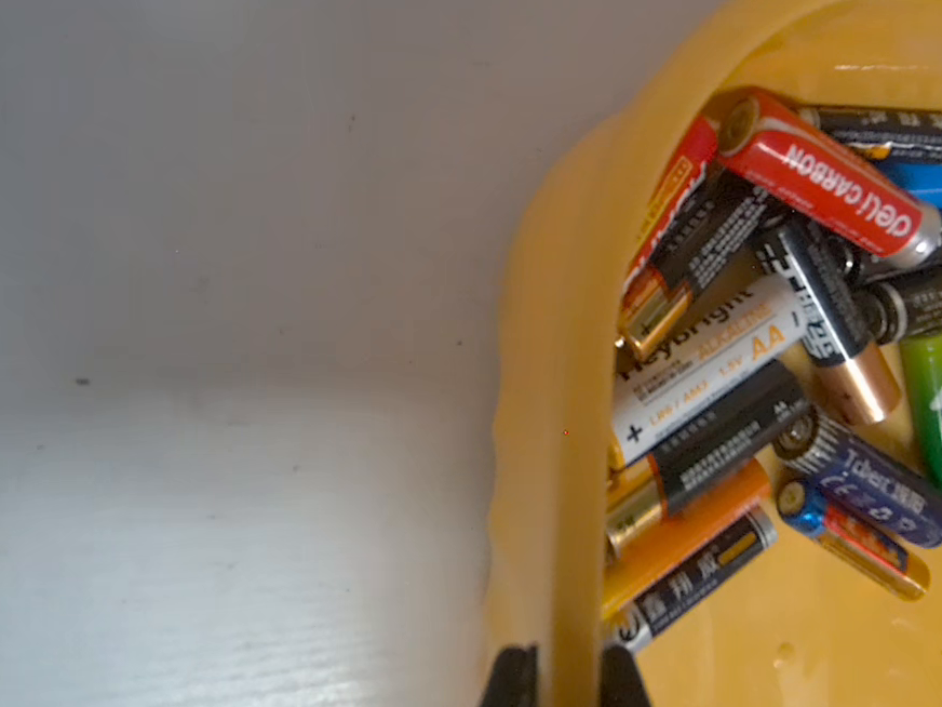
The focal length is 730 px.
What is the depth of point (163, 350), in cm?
11.8
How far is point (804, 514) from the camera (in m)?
0.154
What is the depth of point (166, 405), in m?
0.119
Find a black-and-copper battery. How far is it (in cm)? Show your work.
Location: (790, 242)
Edge pixels: (777, 218), (879, 421)
Size in the image = sqrt((879 - 777)^2 + (421 - 218)^2) = 227 px
Actual size: about 4.9 cm
Distance = focal length * actual size / size in the image = 730 * 4.9 / 227 = 15.8 cm
